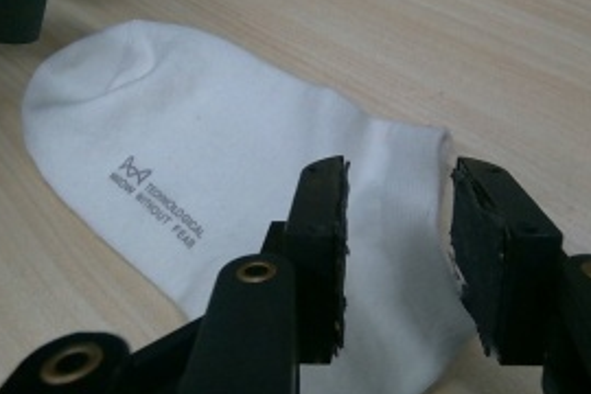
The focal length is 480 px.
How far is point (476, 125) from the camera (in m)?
0.152
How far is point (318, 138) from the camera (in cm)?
15.7
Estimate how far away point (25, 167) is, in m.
0.169
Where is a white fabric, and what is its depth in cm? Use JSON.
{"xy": [160, 110], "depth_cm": 17.2}
